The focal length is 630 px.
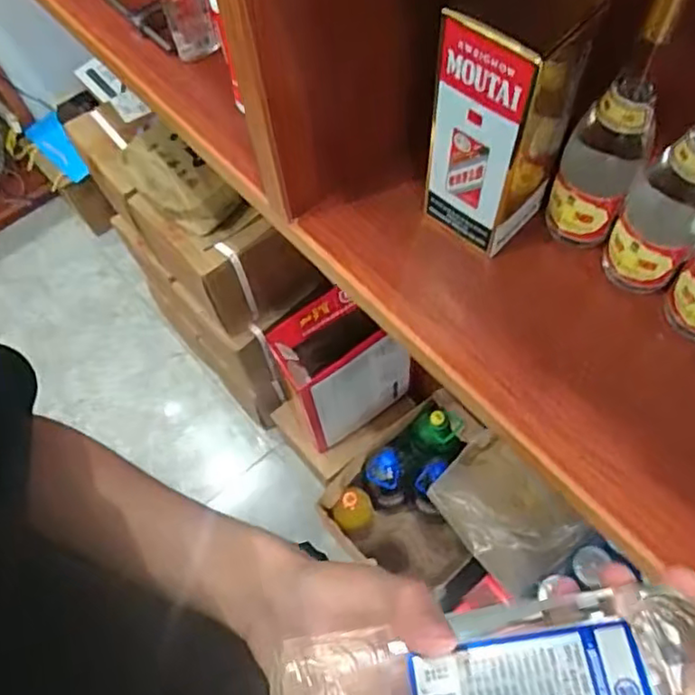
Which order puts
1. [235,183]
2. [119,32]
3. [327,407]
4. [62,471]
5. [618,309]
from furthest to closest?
[327,407], [119,32], [235,183], [618,309], [62,471]

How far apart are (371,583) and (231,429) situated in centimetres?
146.8

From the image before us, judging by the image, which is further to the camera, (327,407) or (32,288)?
(32,288)

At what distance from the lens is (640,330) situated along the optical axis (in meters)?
0.59

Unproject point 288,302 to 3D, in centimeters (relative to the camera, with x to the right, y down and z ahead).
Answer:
(-11.8, -9.1, 126.6)

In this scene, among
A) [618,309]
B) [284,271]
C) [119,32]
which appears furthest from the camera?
[284,271]

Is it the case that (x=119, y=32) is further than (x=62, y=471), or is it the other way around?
(x=119, y=32)

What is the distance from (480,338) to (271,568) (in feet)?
1.14

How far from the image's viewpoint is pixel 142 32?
2.684 feet

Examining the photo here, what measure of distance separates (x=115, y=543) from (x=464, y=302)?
0.40m

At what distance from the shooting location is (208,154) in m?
0.71

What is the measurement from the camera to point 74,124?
4.232ft

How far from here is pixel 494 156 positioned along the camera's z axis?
52.2cm

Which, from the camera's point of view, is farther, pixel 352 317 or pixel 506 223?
pixel 352 317

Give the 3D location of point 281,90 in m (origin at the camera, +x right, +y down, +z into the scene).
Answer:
(-0.064, -0.250, 0.613)

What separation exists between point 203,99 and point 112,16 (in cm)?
18.7

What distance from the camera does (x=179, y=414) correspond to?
1748 mm

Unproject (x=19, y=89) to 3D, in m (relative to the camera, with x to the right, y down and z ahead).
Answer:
(-0.906, -0.715, 1.769)

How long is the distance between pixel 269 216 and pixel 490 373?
29.5 centimetres

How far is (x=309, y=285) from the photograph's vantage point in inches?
49.06

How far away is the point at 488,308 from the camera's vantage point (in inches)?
24.38

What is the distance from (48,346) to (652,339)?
5.515 feet

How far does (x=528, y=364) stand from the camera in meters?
0.59
